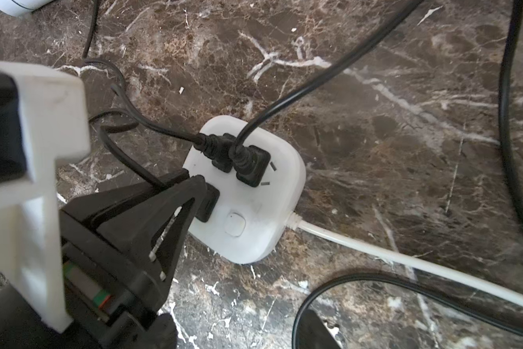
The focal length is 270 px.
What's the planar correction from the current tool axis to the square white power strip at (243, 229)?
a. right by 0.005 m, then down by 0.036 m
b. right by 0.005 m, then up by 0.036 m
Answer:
a
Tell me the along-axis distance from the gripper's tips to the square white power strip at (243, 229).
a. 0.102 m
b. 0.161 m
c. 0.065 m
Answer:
a
